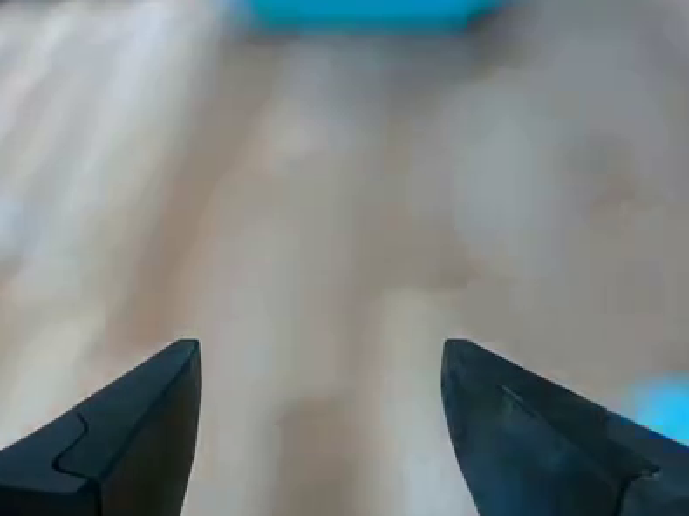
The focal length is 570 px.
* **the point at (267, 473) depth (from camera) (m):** 0.195
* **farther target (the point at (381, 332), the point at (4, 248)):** point at (4, 248)
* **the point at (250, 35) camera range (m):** 0.387
